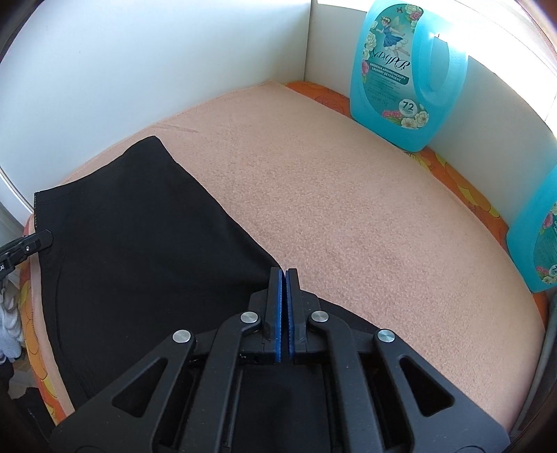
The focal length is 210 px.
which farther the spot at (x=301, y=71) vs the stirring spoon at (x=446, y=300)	not in frame
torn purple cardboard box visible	NO
bottle in view	YES
depth at the spot at (x=159, y=194) (centimetres)	19
sensor-to-spot at (x=190, y=56) distance (centimetres)	22
